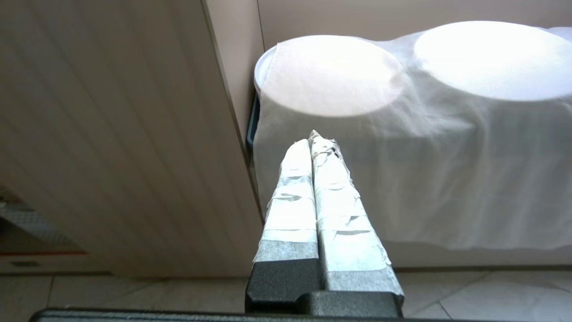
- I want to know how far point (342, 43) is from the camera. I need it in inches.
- The distance between the lens and point (342, 43) is 20.2 inches.
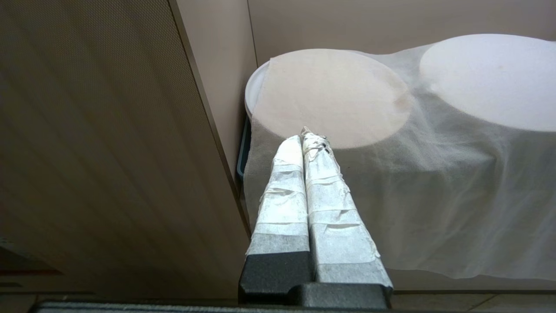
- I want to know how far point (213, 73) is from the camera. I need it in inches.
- The distance between the lens and point (213, 73) is 11.1 inches.
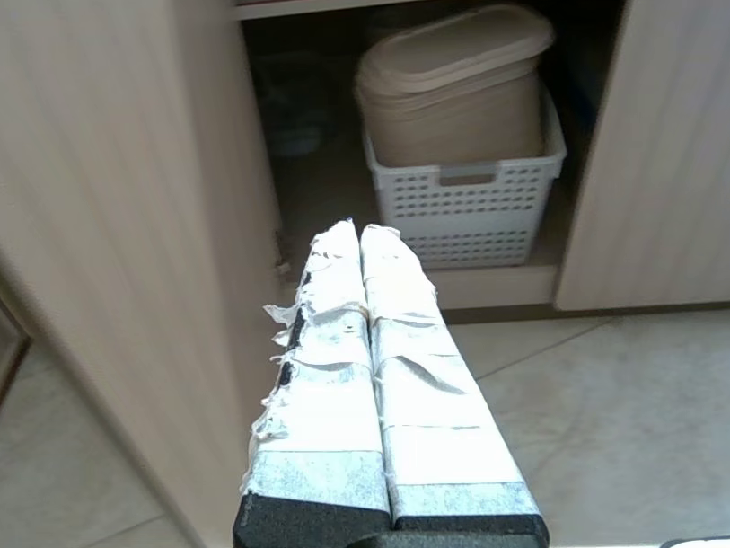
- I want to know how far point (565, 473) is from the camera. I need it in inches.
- The distance between the lens and point (565, 473) is 30.3 inches.
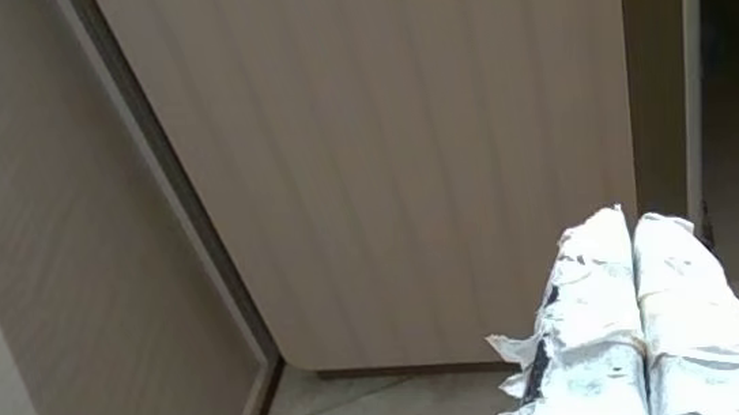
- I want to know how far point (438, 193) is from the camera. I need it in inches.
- The distance between the lens and point (438, 193) is 32.2 inches.
